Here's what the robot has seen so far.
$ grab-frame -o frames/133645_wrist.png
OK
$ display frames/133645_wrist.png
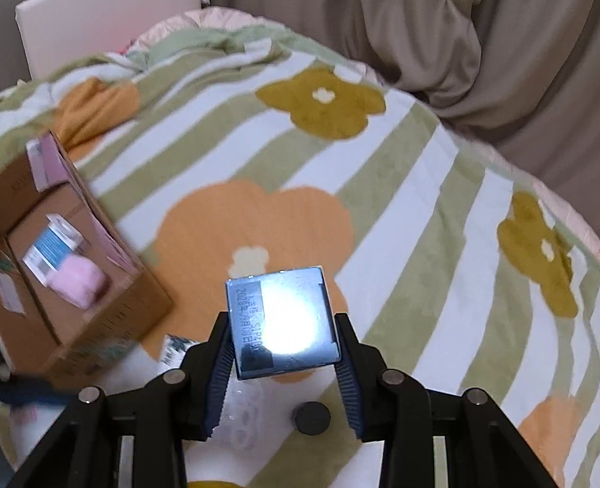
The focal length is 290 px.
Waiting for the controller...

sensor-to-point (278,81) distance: 58.8 cm
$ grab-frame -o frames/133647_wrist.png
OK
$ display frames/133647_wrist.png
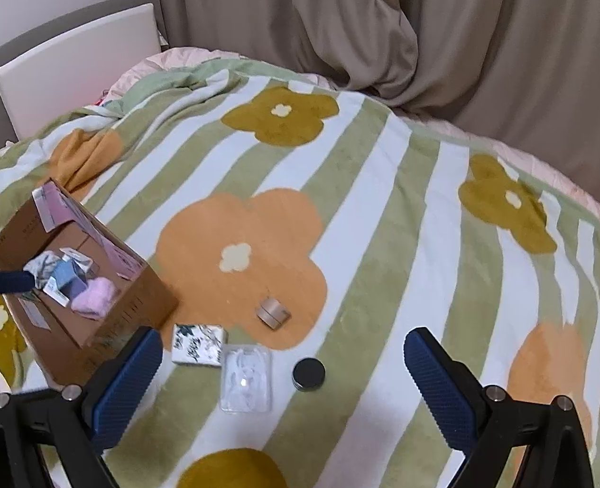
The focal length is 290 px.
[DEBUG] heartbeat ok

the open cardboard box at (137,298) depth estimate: 27.1 cm
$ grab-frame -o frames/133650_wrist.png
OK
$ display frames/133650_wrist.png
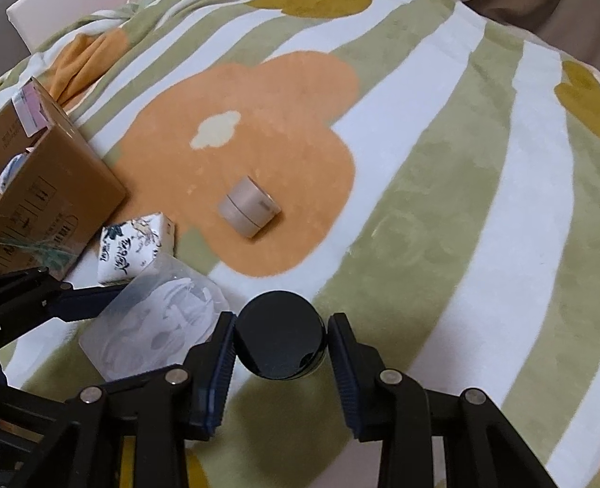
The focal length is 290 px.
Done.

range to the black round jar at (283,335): 10.4 cm
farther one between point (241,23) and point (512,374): point (241,23)
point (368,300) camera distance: 16.6 cm
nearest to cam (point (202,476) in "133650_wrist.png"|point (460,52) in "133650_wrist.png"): point (202,476) in "133650_wrist.png"
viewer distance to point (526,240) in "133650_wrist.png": 15.3 cm
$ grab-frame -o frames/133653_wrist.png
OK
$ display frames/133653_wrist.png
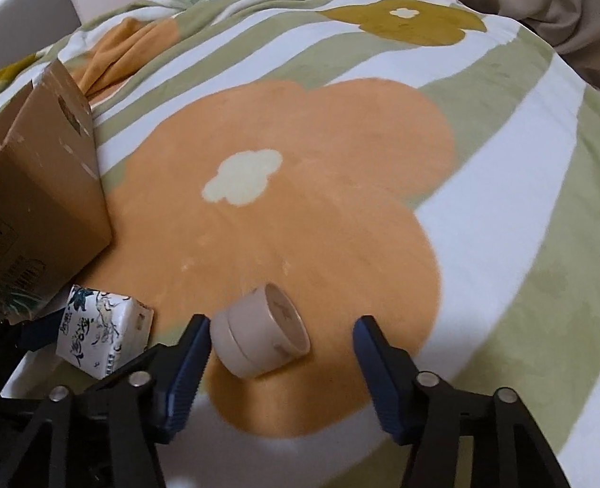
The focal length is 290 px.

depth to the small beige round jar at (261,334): 10.2 cm
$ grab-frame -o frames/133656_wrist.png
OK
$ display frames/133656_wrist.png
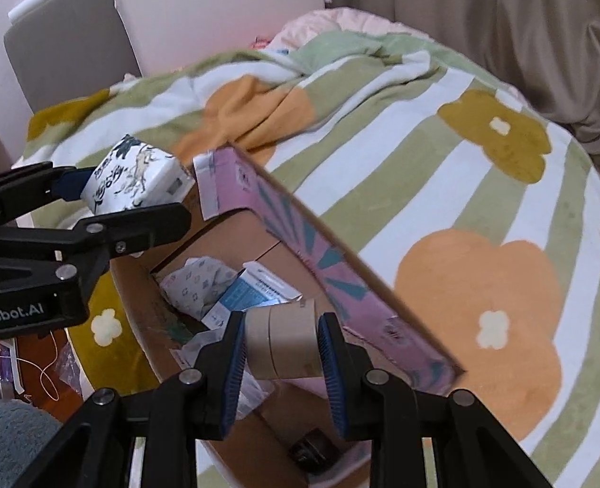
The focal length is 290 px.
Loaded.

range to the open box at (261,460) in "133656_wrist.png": 17.4 cm
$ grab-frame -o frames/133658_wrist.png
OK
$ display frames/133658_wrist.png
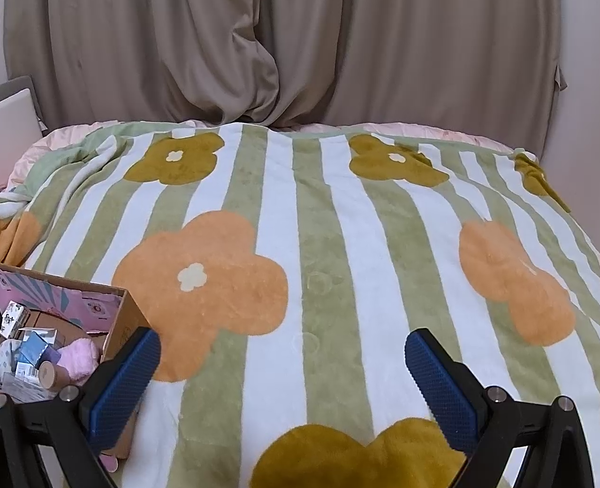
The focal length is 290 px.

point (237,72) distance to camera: 75.1 cm
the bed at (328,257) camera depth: 43.0 cm
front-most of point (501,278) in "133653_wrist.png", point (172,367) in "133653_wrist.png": point (172,367) in "133653_wrist.png"
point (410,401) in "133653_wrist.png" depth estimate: 6.9 cm
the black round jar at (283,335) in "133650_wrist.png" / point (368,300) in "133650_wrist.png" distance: 7.7 cm
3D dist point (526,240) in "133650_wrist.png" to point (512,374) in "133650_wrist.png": 8.6 cm
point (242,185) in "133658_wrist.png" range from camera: 58.3 cm
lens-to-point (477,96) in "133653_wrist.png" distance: 19.9 cm
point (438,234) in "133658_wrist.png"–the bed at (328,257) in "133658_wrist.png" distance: 18.7 cm
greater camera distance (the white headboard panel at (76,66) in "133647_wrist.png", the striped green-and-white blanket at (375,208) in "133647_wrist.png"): the white headboard panel
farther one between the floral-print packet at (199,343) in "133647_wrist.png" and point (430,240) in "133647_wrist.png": point (430,240) in "133647_wrist.png"
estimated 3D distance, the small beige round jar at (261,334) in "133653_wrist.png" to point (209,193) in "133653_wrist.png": 10.1 cm
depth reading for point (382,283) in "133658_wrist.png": 40.0 cm
